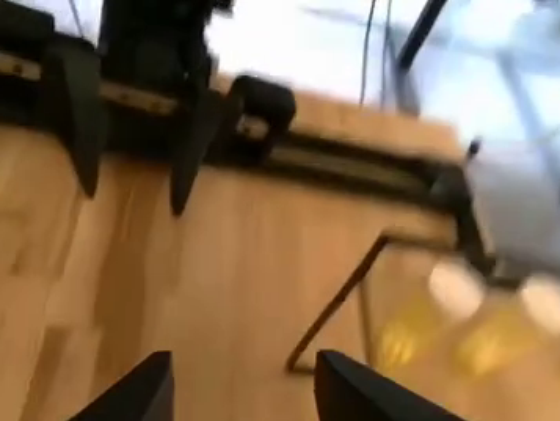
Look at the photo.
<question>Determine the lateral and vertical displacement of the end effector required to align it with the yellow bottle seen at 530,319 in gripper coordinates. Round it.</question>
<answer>15cm right / 5cm down.</answer>
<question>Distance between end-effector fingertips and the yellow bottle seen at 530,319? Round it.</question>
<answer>Roughly 20cm.</answer>
